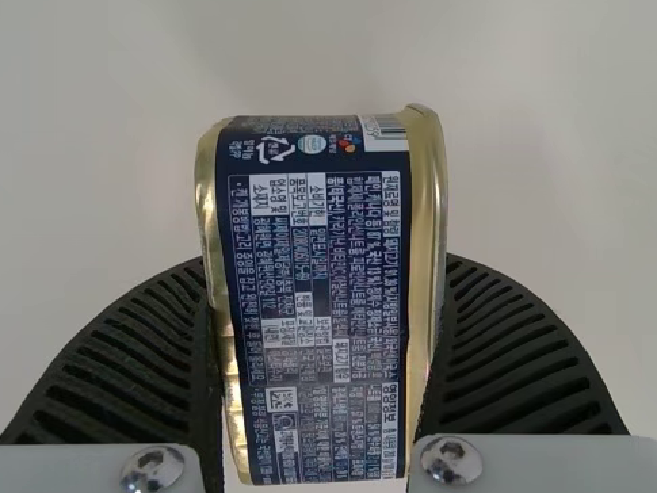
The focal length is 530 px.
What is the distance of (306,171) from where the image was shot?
0.097m

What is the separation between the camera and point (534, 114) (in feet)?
0.781

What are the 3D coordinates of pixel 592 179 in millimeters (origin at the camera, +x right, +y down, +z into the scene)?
(130, -33, 253)

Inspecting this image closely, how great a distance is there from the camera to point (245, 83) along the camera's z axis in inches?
8.21

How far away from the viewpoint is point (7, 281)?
0.207 m

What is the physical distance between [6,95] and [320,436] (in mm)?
164

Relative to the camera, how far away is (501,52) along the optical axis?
0.749 ft

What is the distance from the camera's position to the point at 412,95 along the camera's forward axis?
22.4 cm

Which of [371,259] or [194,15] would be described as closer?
[371,259]

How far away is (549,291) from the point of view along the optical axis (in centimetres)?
26.2

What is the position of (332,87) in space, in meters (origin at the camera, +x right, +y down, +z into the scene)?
(0.002, -0.063, 0.216)

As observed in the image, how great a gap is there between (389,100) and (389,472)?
0.502 ft

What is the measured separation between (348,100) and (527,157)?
3.50 inches

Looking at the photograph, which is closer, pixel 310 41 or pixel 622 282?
pixel 310 41

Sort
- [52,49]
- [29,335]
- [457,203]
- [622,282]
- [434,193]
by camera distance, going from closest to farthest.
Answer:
[434,193] < [52,49] < [29,335] < [457,203] < [622,282]

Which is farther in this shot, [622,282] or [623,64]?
[622,282]

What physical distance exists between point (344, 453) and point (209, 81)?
148 mm

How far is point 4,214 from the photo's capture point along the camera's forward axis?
202 mm

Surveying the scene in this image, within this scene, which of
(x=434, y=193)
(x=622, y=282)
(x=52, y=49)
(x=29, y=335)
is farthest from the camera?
(x=622, y=282)

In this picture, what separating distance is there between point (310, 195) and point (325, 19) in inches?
5.38

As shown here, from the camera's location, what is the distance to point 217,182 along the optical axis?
0.097 meters

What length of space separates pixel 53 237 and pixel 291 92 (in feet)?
0.346

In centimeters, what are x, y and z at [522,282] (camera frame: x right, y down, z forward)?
(9.6, 1.8, 25.7)
